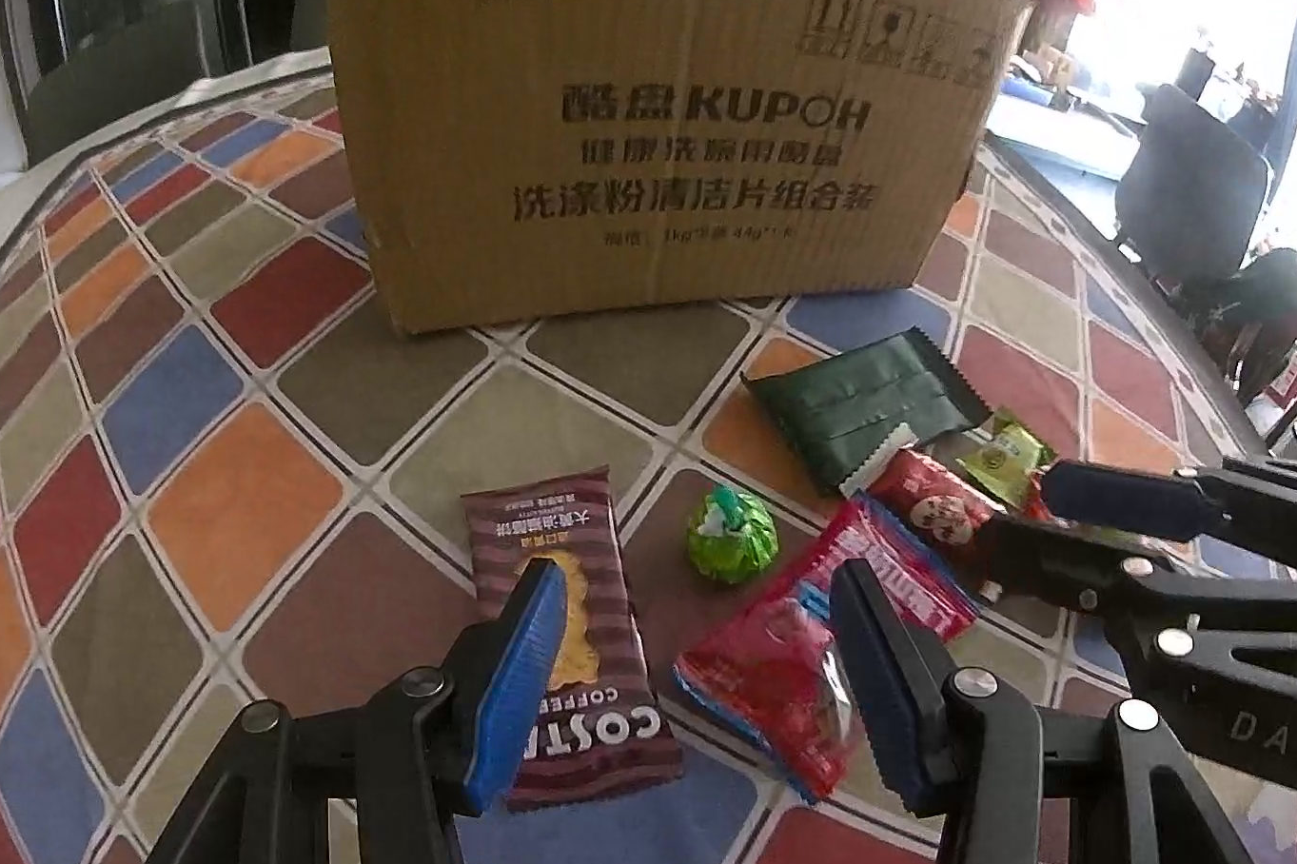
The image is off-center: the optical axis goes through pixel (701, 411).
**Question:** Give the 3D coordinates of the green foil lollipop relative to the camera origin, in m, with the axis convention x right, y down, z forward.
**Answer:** [0.009, 0.031, 0.150]

